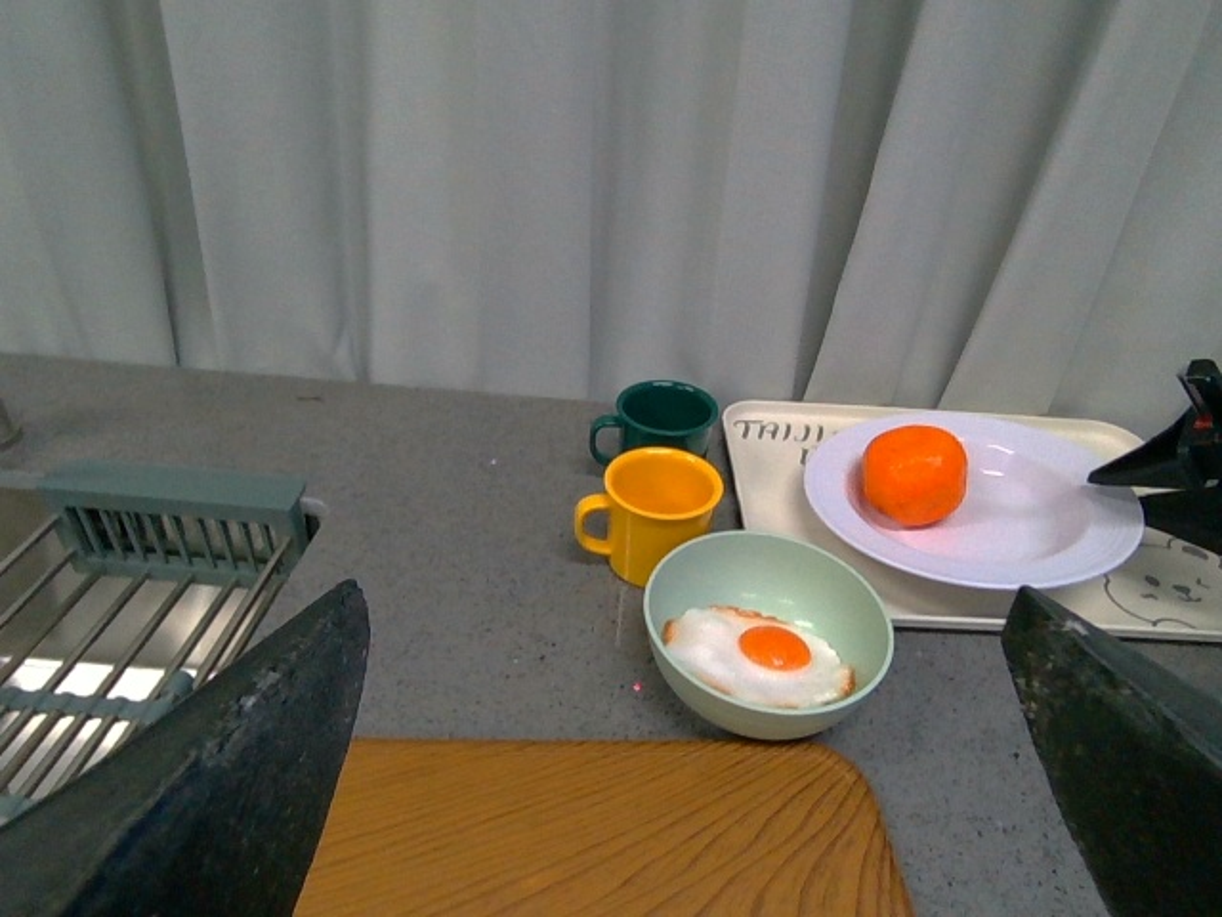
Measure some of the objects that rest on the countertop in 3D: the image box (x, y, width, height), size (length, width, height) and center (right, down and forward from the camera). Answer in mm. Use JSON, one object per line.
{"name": "light green bowl", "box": [643, 531, 251, 210], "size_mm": [126, 126, 55], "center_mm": [85, 105, 426]}

